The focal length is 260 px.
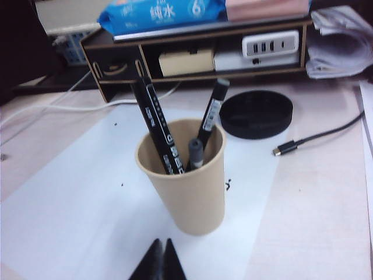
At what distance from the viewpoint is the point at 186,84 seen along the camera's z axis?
51.0 cm

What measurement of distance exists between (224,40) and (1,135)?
0.445 meters

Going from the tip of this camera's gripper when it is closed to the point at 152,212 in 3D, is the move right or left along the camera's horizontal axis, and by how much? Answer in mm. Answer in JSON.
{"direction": "left", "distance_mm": 31}

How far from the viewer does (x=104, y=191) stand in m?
0.322

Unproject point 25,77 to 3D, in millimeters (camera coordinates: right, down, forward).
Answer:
(-335, -125, 544)

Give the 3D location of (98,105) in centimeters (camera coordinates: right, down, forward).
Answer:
(-17.5, -6.5, 51.2)

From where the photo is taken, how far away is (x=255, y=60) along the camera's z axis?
1.331 ft

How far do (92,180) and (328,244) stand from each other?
27.2 cm

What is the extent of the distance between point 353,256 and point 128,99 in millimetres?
421

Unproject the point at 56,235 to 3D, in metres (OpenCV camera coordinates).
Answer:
(-0.142, 0.102, 0.284)

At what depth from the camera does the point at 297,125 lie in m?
0.350

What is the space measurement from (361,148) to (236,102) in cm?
17.2

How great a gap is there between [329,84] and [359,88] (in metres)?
0.041

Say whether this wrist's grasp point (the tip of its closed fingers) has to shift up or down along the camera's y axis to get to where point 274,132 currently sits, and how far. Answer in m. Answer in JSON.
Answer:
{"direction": "up", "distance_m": 0.045}

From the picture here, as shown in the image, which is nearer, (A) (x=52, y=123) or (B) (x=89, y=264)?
(B) (x=89, y=264)

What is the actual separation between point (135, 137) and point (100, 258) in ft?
0.620

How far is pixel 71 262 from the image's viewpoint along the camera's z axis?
25.4cm

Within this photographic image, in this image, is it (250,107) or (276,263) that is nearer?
(276,263)

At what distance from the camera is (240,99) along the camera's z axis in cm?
40.3

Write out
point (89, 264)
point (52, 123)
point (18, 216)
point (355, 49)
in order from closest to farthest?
point (89, 264) → point (18, 216) → point (355, 49) → point (52, 123)

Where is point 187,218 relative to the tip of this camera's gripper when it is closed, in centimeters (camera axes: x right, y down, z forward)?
(0.7, 3.2, 13.7)

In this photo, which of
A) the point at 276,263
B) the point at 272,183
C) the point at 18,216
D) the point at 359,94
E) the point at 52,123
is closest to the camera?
the point at 276,263

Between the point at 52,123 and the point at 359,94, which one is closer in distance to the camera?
the point at 359,94

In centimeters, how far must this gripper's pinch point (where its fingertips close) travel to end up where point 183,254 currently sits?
15.8

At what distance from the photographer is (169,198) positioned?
21.4cm

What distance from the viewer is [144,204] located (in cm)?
29.4

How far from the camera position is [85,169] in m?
0.364
